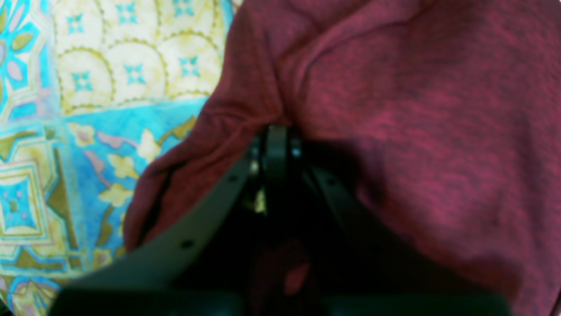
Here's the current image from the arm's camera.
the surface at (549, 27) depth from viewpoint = 3.9 in
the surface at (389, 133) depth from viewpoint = 4.1 in
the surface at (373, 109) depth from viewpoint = 4.2 in
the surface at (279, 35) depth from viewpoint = 4.6 in
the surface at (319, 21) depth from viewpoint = 4.5 in
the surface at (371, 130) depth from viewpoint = 4.1 in
